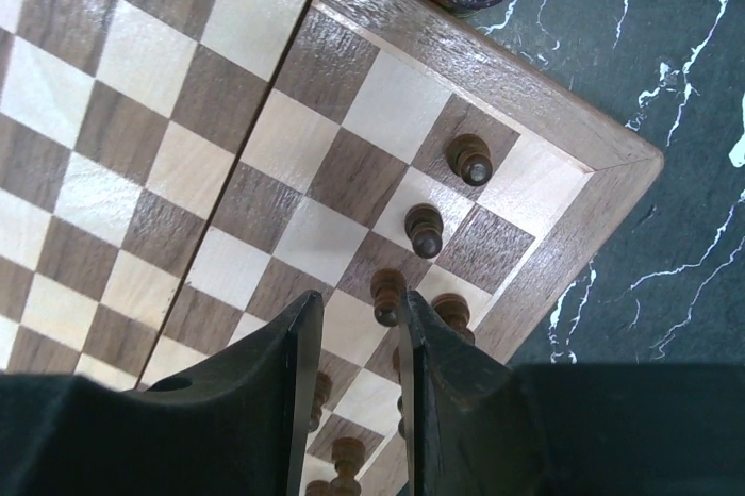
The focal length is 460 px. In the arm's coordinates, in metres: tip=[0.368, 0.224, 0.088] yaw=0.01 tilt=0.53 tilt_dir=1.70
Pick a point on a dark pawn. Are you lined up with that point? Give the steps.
Dark pawn: at (423, 224)
Going straight down, the gripper lands at: (368, 251)
Error right in the picture: about 0.021 m
Error up in the picture: about 0.018 m
Picture right, in the arm's axes = (cos(yaw), sin(yaw)) = (cos(0.01), sin(0.01)) = (1.000, 0.010)
Picture up, in the arm's axes = (-sin(yaw), cos(yaw)) = (-0.010, 1.000)
Move = error right * picture right + error up * picture up = 0.021 * (1.000, 0.010) + 0.018 * (-0.010, 1.000) = (0.021, 0.018) m
Goal = tip + move = (0.368, 0.224) + (0.021, 0.018) = (0.389, 0.242) m
Length of the move = sqrt(0.021^2 + 0.018^2) = 0.028 m
Lined up (within 0.02 m)? 0.028 >= 0.02, so no
